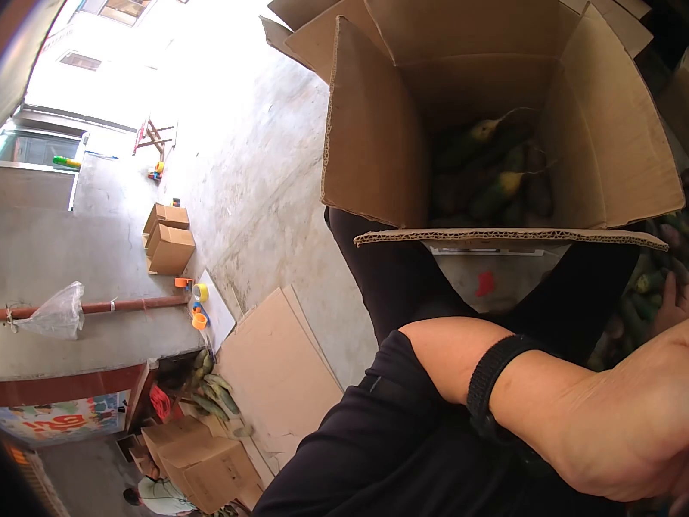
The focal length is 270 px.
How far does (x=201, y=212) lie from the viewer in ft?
4.64

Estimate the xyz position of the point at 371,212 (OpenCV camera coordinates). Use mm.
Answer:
(30, -53, 302)

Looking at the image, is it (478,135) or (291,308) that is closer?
(478,135)

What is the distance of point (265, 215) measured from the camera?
1.11m

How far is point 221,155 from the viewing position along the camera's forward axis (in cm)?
134.9

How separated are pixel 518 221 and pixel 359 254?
38.3 cm

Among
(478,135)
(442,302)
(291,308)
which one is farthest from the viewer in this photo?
(291,308)

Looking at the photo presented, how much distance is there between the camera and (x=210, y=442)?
144.2 centimetres

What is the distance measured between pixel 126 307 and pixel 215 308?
549mm

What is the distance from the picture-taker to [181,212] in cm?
149.5

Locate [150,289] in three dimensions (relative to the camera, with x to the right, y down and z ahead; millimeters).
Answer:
(-1179, 186, 1288)

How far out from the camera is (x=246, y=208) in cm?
117.5

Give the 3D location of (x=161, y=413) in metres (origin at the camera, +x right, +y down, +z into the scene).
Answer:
(-1.332, 1.091, 1.309)

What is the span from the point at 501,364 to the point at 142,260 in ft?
6.01

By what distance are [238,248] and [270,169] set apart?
1.333 ft

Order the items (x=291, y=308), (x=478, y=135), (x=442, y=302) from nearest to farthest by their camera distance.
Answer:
(x=442, y=302), (x=478, y=135), (x=291, y=308)

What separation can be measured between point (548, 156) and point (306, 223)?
2.707 feet

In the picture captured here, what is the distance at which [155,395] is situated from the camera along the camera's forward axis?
1.32 m

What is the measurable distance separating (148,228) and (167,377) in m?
1.32

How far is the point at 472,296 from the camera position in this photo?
71.4cm

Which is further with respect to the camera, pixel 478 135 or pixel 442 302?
pixel 478 135

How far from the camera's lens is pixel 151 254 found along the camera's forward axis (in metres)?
1.29
